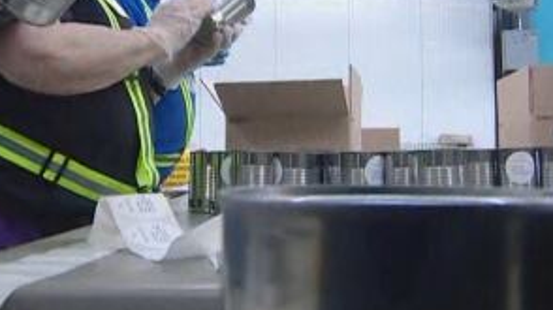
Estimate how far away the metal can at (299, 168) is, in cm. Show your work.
Opposite edges: (278, 170), (323, 170)
Actual size ~ 6.1 cm
Size in pixels = 323 - 278 = 45 px
Focal length ~ 730 px
Depth = focal length * actual size / size in pixels = 730 * 6.1 / 45 = 99.0 cm
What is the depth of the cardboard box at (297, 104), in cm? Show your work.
Opposite edges: (225, 122), (360, 107)
Actual size ~ 30.4 cm
Size in pixels = sqrt((360 - 225)**2 + (122 - 107)**2) = 136 px
Depth = focal length * actual size / size in pixels = 730 * 30.4 / 136 = 163.2 cm
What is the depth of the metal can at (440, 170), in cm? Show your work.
Opposite edges: (418, 169), (462, 169)
Actual size ~ 5.8 cm
Size in pixels = 462 - 418 = 44 px
Depth = focal length * actual size / size in pixels = 730 * 5.8 / 44 = 96.2 cm
